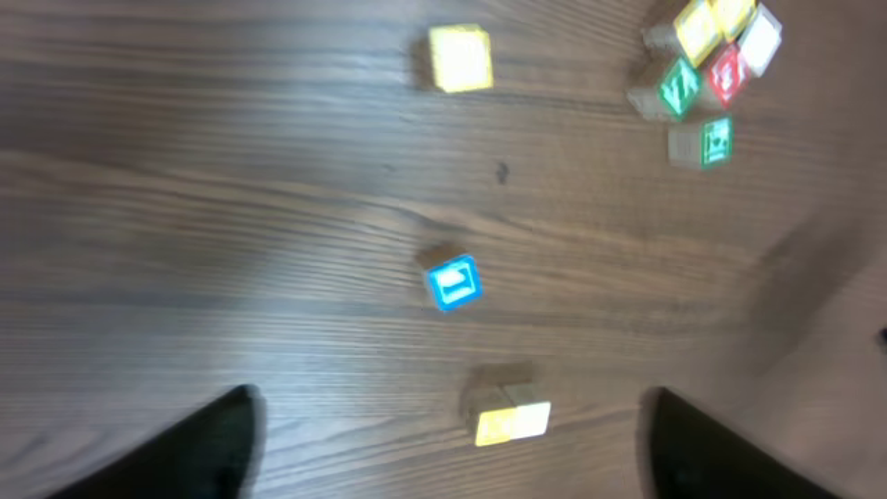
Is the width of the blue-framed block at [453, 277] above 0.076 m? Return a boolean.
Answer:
false
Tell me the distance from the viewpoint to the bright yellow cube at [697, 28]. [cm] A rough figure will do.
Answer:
29
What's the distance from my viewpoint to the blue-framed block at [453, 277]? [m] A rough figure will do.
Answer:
0.28
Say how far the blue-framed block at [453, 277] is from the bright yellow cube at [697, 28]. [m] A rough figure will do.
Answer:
0.23
